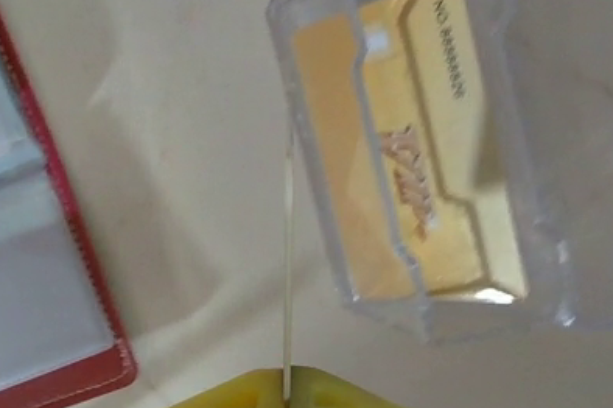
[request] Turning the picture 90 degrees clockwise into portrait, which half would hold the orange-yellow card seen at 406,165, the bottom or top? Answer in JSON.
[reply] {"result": "bottom"}
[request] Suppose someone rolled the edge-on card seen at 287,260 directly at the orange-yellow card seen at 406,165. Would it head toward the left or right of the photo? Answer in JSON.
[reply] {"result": "right"}
